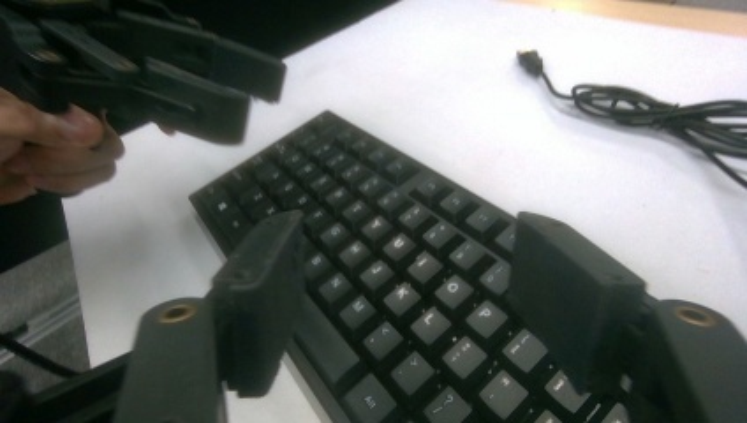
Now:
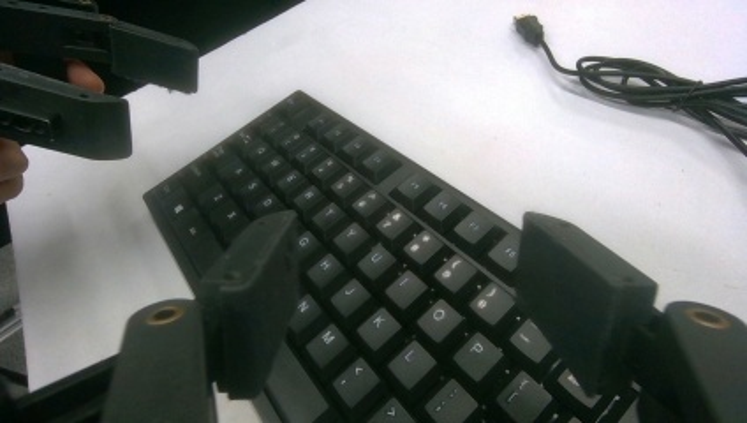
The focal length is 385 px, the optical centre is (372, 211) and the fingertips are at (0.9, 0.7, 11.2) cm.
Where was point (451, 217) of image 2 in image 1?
[463, 211]
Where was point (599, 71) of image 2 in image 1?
[591, 96]
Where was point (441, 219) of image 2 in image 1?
[454, 212]
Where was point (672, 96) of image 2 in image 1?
[653, 116]
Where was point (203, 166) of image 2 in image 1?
[243, 172]
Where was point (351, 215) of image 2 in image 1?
[376, 210]
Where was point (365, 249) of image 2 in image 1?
[389, 237]
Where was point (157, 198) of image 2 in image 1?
[202, 198]
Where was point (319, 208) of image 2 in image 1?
[348, 205]
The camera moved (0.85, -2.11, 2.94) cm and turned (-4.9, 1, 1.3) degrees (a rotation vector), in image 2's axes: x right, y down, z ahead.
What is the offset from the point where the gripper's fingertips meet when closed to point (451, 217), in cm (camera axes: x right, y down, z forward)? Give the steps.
In image 1: (463, 211)
Lens distortion: small
Corrected for the turn = (463, 211) rotated by (4.9, -1, -1.3) degrees = (456, 176)
Parallax in y = 176 − 217 = -41 px
Pixels from centre = 176 − 211 = -35 px
Depth = (focal length × move down − pixels from centre × move ahead) ÷ parallax = (385 × (-2.11) − (-35) × 2.94) ÷ (-41) = (-812.35 − (-102.9)) ÷ (-41) = -709.45 ÷ (-41) = 17.3 cm
Right of the camera = (x − centre x) × depth ÷ focal length = (451 − 372) × 17.3 ÷ 385 = 3.5 cm
Down from the camera = (y − centre y) × depth ÷ focal length = (217 − 211) × 17.3 ÷ 385 = 0.3 cm
Offset = (right, down, depth) − fingertips = (3.5, 0.3, 17.3) − (0.9, 0.7, 11.2) = (2.6, -0.4, 6.1) cm
Between the fingers? no
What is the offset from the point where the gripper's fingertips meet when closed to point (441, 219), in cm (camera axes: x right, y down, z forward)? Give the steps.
In image 1: (454, 212)
Lens distortion: small
Corrected for the turn = (454, 212) rotated by (4.9, -1, -1.3) degrees = (447, 177)
Parallax in y = 177 − 219 = -42 px
Pixels from centre = 177 − 211 = -34 px
Depth = (focal length × move down − pixels from centre × move ahead) ÷ parallax = (385 × (-2.11) − (-34) × 2.94) ÷ (-42) = (-812.35 − (-99.96)) ÷ (-42) = -712.39 ÷ (-42) = 17.0 cm
Right of the camera = (x − centre x) × depth ÷ focal length = (441 − 372) × 17.0 ÷ 385 = 3.0 cm
Down from the camera = (y − centre y) × depth ÷ focal length = (219 − 211) × 17.0 ÷ 385 = 0.4 cm
Offset = (right, down, depth) − fingertips = (3.0, 0.4, 17.0) − (0.9, 0.7, 11.2) = (2.1, -0.3, 5.8) cm
Between the fingers? no
